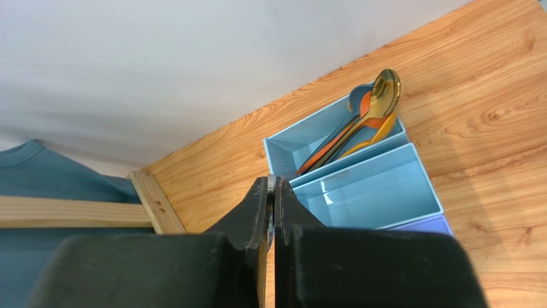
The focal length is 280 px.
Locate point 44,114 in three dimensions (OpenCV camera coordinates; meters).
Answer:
(-0.345, -0.059, 0.417)

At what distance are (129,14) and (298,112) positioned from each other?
0.269 m

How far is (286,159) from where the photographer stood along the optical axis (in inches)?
16.07

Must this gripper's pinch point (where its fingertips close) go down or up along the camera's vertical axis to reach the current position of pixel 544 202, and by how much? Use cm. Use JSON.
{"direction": "down", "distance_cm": 3.2}

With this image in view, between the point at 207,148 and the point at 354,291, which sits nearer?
the point at 354,291

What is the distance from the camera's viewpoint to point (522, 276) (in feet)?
0.875

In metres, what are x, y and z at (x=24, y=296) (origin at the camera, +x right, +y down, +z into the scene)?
(-0.285, 0.166, 0.317)

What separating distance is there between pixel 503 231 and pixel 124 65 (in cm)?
47.6

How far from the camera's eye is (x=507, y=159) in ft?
0.959

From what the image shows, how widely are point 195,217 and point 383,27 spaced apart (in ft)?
1.465

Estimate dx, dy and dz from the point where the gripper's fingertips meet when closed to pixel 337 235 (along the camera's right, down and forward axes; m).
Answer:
(0.009, -0.007, -0.115)

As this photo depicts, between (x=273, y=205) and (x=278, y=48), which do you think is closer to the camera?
(x=273, y=205)

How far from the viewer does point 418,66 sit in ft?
1.198

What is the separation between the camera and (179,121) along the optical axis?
50.1cm

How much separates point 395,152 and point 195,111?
33.1 cm

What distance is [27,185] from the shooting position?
1.452 ft

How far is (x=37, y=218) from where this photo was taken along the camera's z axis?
38.1cm

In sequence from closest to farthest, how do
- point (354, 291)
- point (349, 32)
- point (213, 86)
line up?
point (354, 291) → point (349, 32) → point (213, 86)

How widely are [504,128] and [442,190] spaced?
92mm

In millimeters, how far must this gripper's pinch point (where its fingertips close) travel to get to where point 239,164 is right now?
355

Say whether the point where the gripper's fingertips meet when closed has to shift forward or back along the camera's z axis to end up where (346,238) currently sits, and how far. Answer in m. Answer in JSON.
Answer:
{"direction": "back", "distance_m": 0.116}

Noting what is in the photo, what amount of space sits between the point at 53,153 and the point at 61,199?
4.01 inches

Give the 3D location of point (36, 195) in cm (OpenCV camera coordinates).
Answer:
(-37.7, 6.9, 43.9)

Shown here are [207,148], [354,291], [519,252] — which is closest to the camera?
[354,291]

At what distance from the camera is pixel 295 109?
1.506 ft

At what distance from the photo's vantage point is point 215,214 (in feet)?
1.656
